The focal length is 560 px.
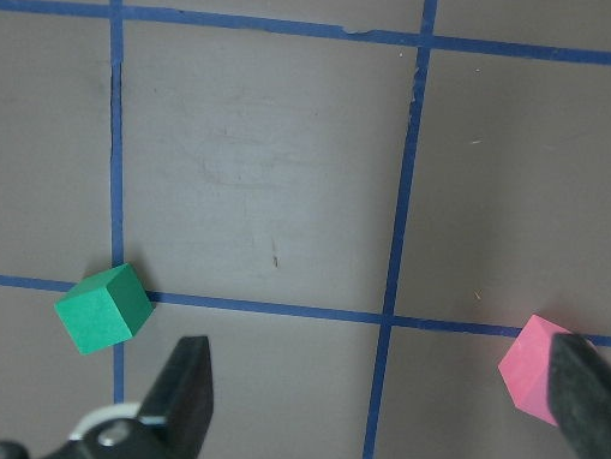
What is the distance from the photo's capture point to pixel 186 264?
0.496 metres

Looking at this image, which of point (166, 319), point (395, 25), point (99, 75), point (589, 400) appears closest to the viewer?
point (589, 400)

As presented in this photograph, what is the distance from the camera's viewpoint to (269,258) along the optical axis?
487mm

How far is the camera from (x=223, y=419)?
1.779ft

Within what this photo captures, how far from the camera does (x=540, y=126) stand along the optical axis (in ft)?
1.421

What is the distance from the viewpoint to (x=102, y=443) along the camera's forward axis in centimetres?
9.9

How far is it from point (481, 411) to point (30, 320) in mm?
420

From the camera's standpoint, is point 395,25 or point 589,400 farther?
point 395,25

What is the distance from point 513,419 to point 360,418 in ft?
0.464

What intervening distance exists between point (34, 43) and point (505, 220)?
0.403m

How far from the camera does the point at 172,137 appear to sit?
1.514 ft

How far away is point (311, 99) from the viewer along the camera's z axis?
0.442m

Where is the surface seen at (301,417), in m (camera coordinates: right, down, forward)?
(-0.003, 0.176, 0.535)

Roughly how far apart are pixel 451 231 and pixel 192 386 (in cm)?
37.0

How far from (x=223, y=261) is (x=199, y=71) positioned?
0.160 metres

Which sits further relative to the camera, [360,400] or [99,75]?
[360,400]

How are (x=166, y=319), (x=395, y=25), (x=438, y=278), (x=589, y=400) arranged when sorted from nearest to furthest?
1. (x=589, y=400)
2. (x=395, y=25)
3. (x=438, y=278)
4. (x=166, y=319)

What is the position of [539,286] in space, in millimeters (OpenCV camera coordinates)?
(201, 49, 474)

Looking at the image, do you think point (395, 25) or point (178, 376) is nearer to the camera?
point (178, 376)

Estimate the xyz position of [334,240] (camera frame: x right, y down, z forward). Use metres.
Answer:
(0.025, 0.010, 0.478)

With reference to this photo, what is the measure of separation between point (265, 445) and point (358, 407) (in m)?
0.098

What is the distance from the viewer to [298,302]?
498mm

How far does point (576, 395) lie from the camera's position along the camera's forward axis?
4.89 inches
